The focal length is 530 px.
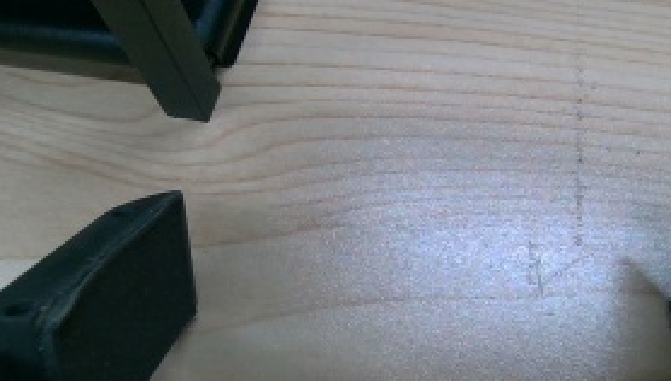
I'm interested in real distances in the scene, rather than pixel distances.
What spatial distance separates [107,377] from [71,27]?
112mm

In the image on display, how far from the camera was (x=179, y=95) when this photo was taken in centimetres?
14.0

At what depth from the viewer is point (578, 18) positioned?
0.155 meters

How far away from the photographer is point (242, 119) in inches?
5.89

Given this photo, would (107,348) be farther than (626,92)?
No

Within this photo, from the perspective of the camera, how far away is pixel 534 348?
11.7cm

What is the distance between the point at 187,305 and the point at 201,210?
5.0 cm

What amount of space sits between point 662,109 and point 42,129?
175 mm

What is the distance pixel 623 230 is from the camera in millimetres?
127

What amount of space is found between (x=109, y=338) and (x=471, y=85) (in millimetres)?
114

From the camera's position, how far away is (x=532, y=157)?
13.7 cm

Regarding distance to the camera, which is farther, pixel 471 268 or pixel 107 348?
pixel 471 268

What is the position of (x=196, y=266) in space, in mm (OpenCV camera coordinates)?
(-34, 19, 133)

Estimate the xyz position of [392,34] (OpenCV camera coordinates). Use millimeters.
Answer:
(18, -47, 158)

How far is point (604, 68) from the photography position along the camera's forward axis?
0.147m

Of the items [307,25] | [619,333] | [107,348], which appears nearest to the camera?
[107,348]

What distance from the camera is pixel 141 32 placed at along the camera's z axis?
4.71 inches

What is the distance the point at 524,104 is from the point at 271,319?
89 millimetres

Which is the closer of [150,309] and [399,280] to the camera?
[150,309]

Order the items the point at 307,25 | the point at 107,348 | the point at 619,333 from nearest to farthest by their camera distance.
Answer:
1. the point at 107,348
2. the point at 619,333
3. the point at 307,25

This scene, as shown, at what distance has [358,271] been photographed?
0.422 feet

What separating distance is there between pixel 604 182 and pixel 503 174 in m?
0.027

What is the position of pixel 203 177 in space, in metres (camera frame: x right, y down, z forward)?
(-0.034, -0.004, 0.143)
